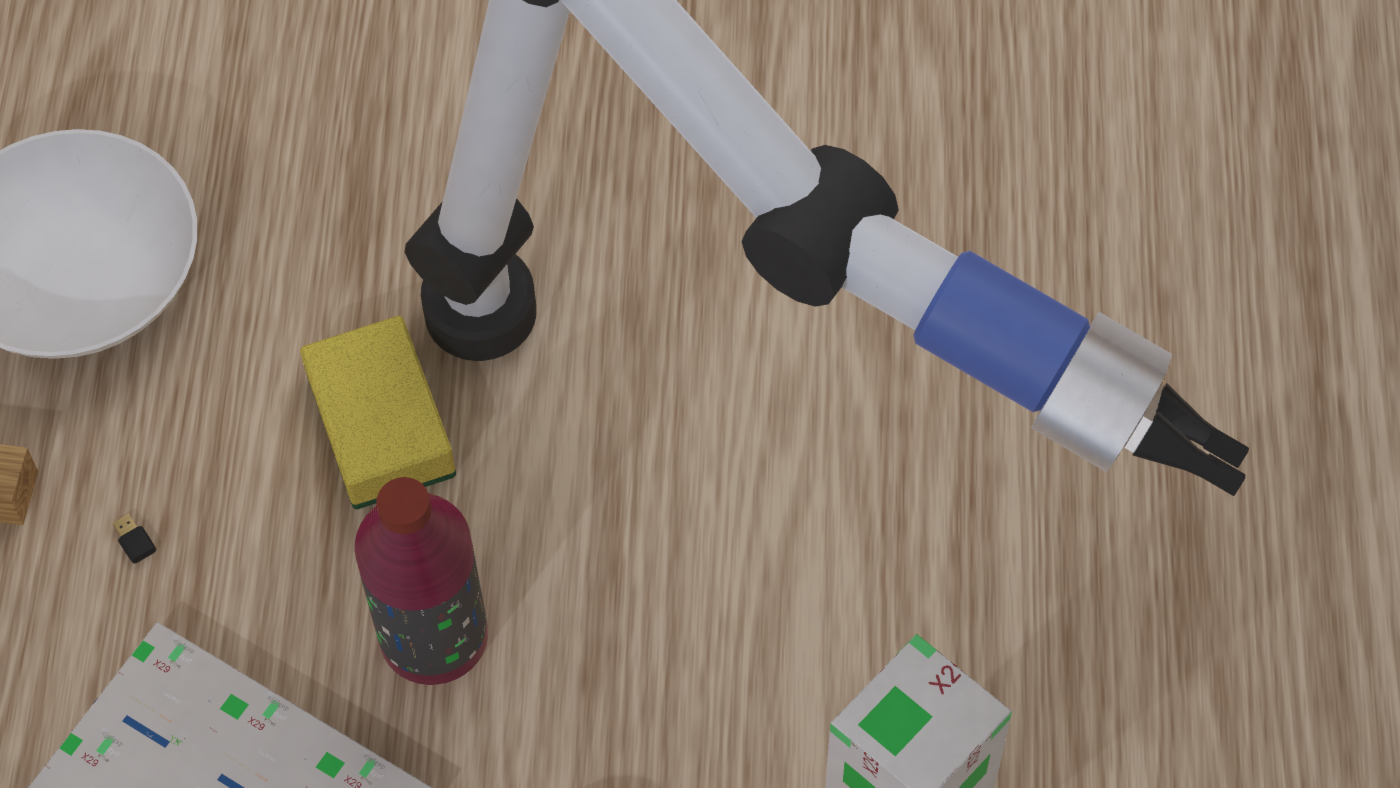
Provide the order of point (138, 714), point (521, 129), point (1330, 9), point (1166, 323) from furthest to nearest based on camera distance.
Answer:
point (1330, 9)
point (1166, 323)
point (138, 714)
point (521, 129)

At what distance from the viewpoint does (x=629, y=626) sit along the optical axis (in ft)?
5.809

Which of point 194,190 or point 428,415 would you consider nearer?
point 428,415

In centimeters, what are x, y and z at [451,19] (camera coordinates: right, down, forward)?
(-17.5, -26.4, 199.6)

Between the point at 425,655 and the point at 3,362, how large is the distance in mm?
376

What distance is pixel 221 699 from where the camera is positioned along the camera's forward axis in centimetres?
172.7

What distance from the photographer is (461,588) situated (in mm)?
1661

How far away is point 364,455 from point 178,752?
22.0 cm

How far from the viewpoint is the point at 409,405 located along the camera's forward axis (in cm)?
180.5

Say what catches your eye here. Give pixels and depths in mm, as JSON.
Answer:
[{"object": "bowl", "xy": [88, 241], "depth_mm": 1906}, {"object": "plug", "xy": [134, 539], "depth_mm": 1795}]

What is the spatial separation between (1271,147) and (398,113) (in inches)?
23.64

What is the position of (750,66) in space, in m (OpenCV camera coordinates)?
(0.035, -0.228, 1.974)

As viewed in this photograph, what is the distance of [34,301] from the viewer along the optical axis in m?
1.884

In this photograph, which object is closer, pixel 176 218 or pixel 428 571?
pixel 428 571

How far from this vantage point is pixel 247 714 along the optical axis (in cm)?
172.2

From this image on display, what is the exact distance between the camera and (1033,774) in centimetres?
172.1

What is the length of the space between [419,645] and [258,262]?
338 mm

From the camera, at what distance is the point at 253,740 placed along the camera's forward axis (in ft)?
5.623
